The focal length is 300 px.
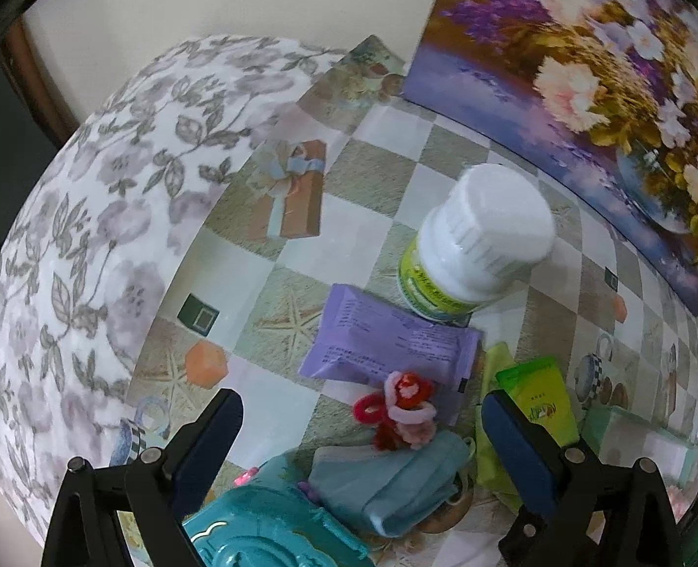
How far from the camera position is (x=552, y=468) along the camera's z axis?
55 millimetres

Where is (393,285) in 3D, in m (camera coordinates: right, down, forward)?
(0.031, 0.001, 0.205)

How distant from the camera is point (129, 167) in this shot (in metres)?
0.221

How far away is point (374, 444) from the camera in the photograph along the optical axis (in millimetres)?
160

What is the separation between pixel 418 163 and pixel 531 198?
5.78 inches

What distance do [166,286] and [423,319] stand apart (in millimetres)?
182

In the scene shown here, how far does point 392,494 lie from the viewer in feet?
0.367

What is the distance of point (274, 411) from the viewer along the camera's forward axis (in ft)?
0.561

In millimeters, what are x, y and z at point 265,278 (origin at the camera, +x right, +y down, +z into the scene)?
(-56, -4, 197)

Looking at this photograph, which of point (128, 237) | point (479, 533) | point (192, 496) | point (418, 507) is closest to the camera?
point (192, 496)

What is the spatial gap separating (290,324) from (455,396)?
0.375 feet

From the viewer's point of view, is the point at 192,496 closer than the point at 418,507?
Yes

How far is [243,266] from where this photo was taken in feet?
0.645

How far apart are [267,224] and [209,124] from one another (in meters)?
0.143

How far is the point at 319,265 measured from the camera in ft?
0.670

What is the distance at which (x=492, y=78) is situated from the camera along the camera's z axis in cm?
21.6

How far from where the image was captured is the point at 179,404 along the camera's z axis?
0.163 meters

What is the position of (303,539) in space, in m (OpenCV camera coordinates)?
(-0.017, 0.091, 0.078)

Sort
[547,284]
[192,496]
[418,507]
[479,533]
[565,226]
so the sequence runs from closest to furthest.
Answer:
[192,496] < [418,507] < [479,533] < [547,284] < [565,226]

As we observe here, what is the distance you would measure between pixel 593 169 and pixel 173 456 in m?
0.396

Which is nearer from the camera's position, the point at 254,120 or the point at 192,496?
the point at 192,496

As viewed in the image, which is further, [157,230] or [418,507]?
[157,230]
